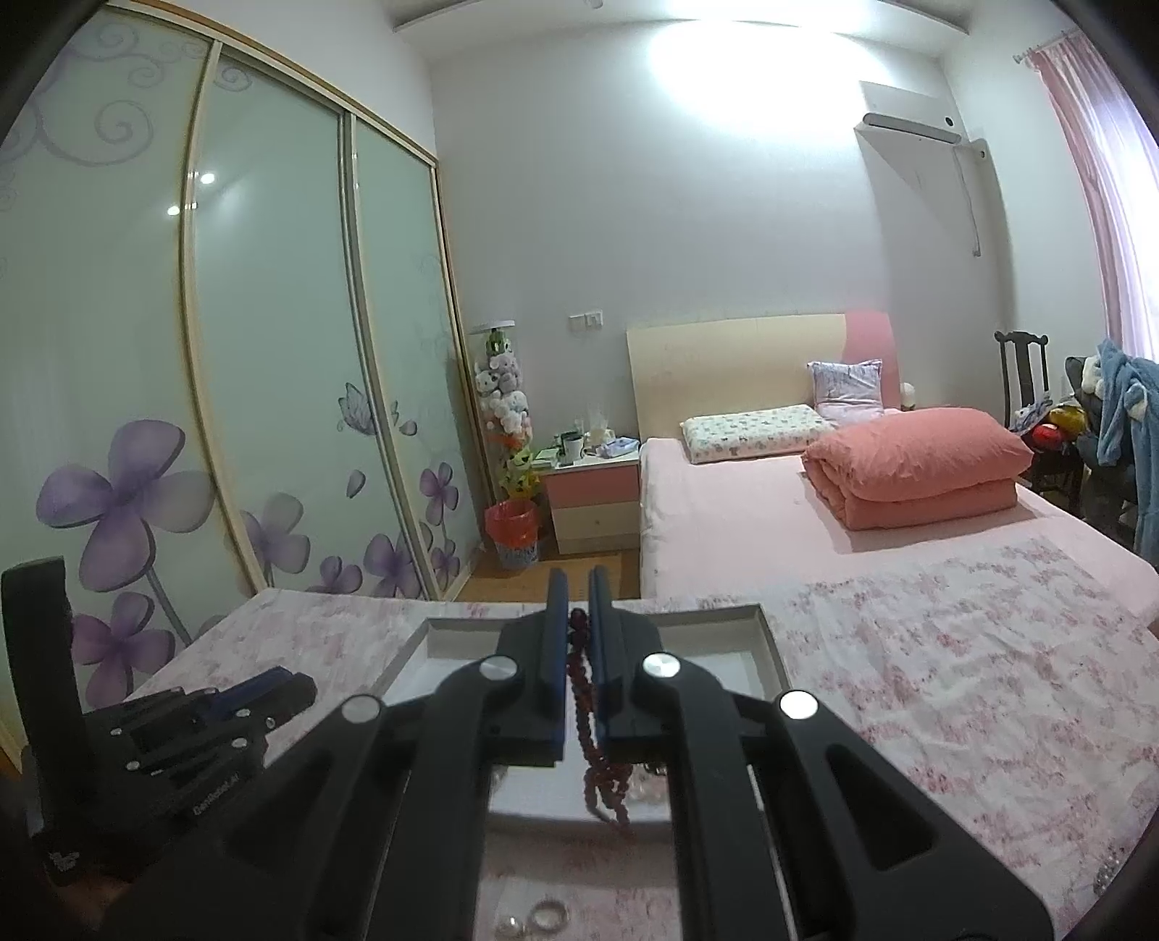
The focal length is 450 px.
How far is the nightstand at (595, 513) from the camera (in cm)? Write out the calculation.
Physical size ≈ 47.4 cm
Edge pixels: (588, 456), (600, 551)
Apparent size = √((600 − 588)² + (551 − 456)²) = 96 px
Depth = focal length × physical size ÷ apparent size = 450 × 47.4 ÷ 96 = 222.2 cm
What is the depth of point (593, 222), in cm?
206.3
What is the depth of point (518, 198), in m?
2.073
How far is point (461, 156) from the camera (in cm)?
203.1
